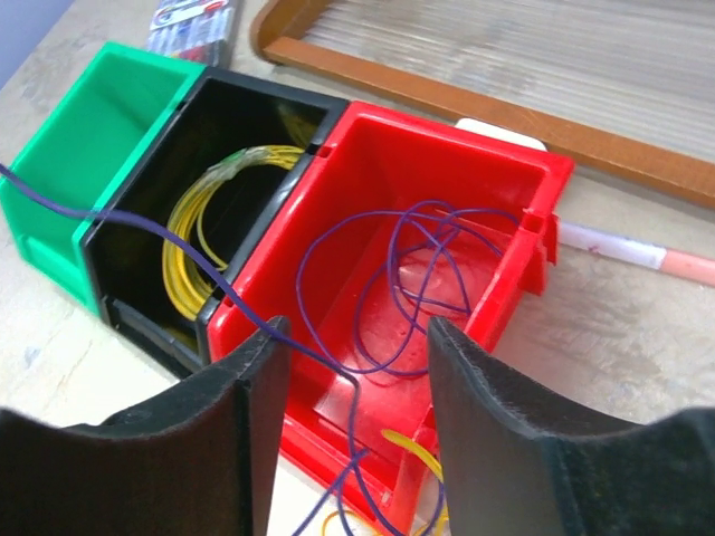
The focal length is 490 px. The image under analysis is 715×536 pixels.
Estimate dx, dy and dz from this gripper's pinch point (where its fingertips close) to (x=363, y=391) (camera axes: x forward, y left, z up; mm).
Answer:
(125, -3, -52)

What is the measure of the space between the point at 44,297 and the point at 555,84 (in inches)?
16.86

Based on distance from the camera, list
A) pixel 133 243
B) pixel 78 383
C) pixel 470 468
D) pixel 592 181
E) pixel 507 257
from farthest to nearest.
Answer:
pixel 78 383, pixel 133 243, pixel 592 181, pixel 507 257, pixel 470 468

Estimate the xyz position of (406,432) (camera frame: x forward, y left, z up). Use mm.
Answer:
(256, -26, -88)

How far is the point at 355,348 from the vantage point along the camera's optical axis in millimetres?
286

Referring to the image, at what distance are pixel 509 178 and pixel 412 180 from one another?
2.46 inches

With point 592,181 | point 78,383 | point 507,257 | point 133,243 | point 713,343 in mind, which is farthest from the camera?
point 78,383

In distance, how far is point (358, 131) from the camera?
0.26 meters

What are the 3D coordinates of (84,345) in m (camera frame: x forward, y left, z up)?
(0.368, 0.208, -0.059)

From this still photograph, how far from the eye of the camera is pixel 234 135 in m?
0.34

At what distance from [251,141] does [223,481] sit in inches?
11.74

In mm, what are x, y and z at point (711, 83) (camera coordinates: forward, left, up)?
(278, -205, 107)

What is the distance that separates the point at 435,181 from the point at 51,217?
0.983 ft

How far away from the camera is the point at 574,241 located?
0.876 feet

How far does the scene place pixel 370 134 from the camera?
0.845ft

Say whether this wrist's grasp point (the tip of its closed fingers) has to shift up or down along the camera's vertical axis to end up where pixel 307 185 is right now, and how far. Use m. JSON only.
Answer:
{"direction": "up", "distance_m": 0.059}

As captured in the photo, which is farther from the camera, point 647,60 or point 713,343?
point 647,60

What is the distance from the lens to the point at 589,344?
24.5 cm

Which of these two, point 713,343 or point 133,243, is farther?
point 133,243

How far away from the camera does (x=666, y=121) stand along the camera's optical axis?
278mm

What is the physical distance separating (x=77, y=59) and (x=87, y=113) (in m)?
0.24

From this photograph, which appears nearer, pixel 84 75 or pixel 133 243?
pixel 133 243

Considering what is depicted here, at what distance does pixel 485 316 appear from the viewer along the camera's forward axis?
0.627 feet

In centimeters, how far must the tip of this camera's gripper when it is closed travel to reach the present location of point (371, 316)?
14.1

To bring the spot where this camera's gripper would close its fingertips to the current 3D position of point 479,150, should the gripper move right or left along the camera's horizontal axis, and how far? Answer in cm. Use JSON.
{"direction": "right", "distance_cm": 5.6}

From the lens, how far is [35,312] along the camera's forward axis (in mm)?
404

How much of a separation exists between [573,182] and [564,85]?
7.4 centimetres
